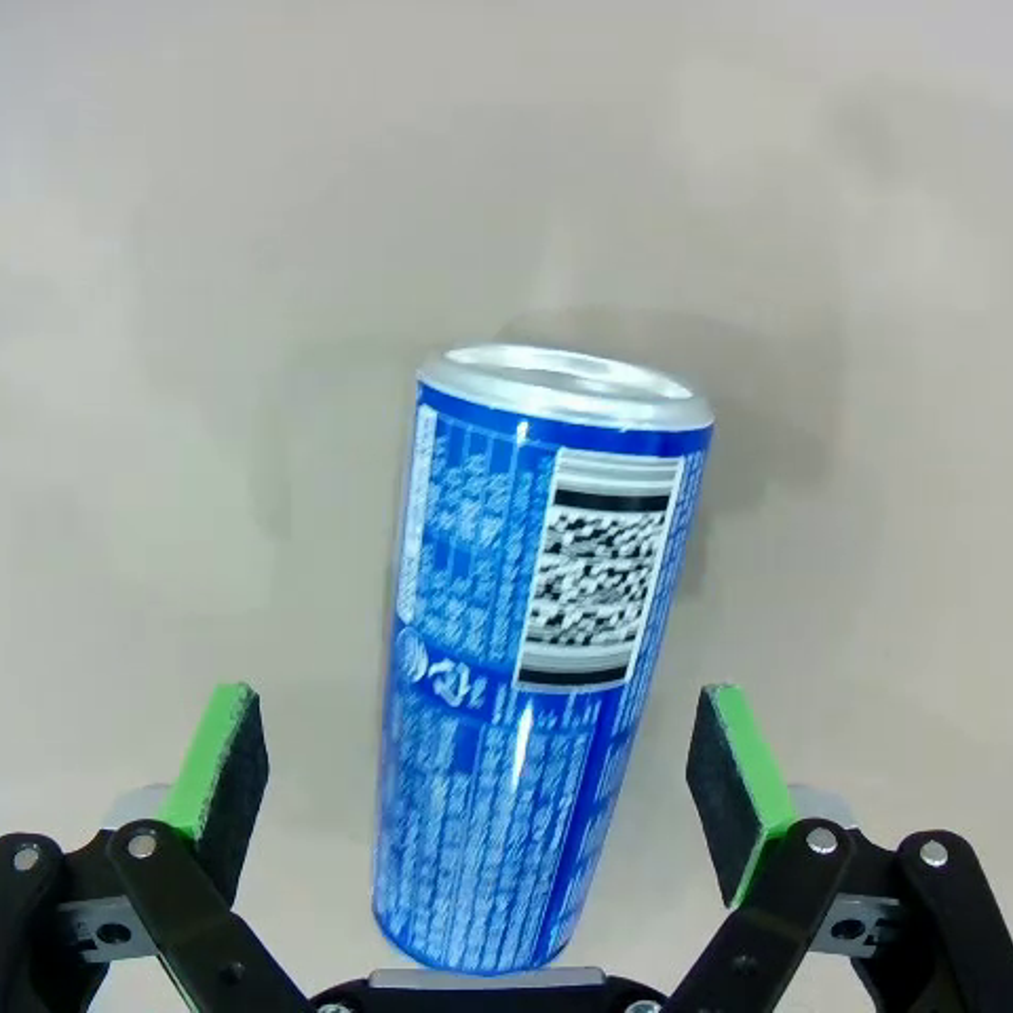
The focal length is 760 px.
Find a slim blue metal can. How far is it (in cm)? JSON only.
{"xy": [537, 699], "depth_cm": 12.6}
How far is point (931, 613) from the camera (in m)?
0.171
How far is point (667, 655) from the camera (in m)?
0.182
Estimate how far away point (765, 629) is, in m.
0.177
